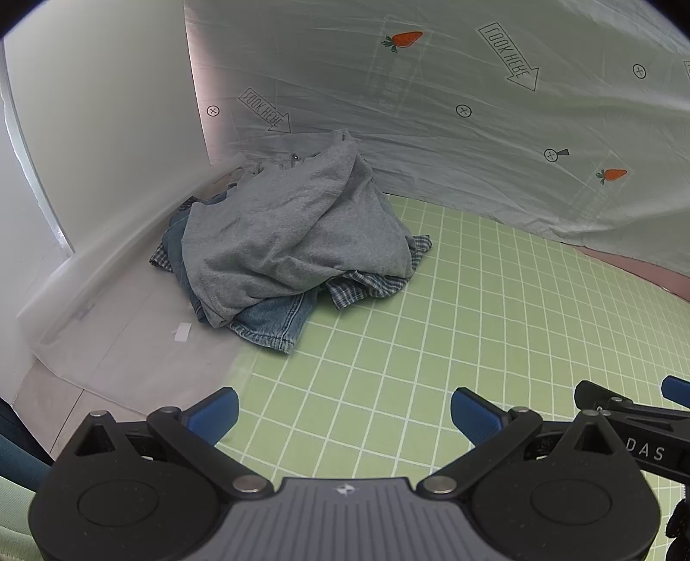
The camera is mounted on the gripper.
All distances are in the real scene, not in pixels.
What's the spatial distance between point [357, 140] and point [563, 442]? 0.670 m
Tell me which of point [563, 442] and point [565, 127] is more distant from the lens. point [565, 127]
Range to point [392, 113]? 0.538 m
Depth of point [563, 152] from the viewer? 0.440 m
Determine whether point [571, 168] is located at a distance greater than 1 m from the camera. no
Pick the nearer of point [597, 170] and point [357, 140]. point [597, 170]
